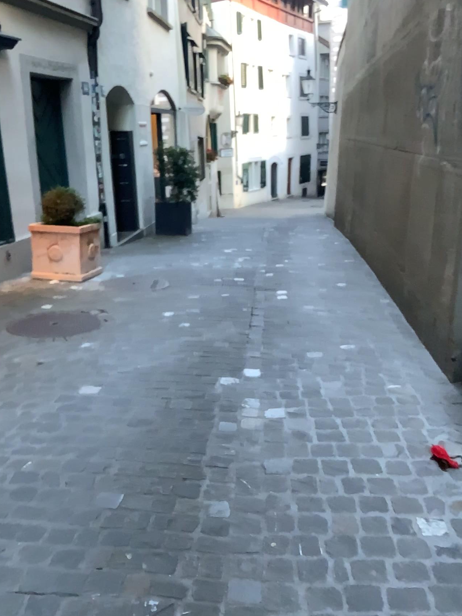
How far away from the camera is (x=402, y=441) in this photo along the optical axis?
2491mm

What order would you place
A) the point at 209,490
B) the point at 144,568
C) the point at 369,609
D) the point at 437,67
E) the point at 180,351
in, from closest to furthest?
1. the point at 369,609
2. the point at 144,568
3. the point at 209,490
4. the point at 437,67
5. the point at 180,351

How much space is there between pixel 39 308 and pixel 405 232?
116 inches

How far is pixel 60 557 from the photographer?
70.8 inches

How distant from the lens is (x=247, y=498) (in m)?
2.14

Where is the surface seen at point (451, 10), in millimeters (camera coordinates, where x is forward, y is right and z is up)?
(3031, 1156, 1563)

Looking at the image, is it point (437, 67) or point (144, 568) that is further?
point (437, 67)

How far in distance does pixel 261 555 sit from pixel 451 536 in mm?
620

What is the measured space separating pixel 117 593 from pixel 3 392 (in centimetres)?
169

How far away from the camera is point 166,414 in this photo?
283cm

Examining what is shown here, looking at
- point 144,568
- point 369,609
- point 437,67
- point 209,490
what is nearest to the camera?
point 369,609

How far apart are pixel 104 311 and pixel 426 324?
2.49 meters

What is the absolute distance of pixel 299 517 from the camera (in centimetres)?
202

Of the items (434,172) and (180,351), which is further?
(180,351)

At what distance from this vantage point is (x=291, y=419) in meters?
2.76

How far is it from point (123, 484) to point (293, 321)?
236 cm

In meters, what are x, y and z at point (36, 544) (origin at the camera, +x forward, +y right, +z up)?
(1.86, -0.62, -0.76)

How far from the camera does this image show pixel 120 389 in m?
3.10

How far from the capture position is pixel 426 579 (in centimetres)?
171

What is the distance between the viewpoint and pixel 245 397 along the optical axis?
3033 millimetres

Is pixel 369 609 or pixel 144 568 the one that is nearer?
pixel 369 609

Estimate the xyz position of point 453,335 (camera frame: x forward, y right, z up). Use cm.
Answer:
(298, 114, -14)

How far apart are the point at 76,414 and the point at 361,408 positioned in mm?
1378
